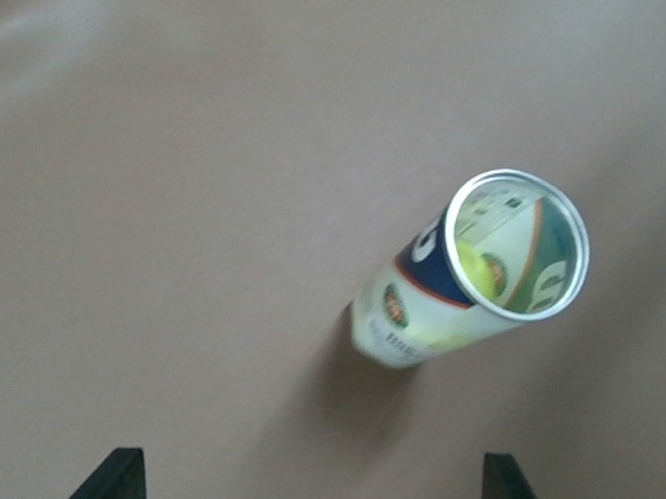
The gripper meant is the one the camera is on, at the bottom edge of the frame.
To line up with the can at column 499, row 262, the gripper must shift right.
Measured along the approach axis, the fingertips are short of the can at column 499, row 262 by 17.0 centimeters.
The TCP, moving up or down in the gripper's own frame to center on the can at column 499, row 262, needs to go 5.1 centimeters up.
